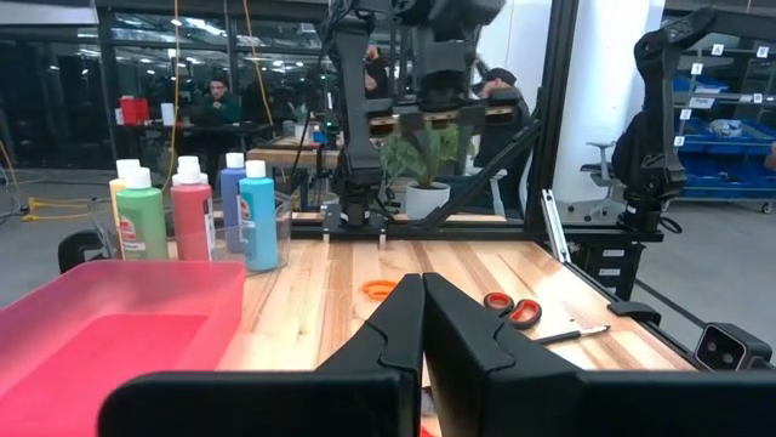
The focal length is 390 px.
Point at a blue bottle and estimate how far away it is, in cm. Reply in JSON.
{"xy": [257, 186], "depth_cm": 58.1}
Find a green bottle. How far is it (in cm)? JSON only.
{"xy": [138, 199], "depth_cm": 47.8}
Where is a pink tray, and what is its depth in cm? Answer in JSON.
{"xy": [127, 319], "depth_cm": 47.2}
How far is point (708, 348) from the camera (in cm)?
40.3
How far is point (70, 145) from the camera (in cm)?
416.7
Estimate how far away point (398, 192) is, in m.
0.86
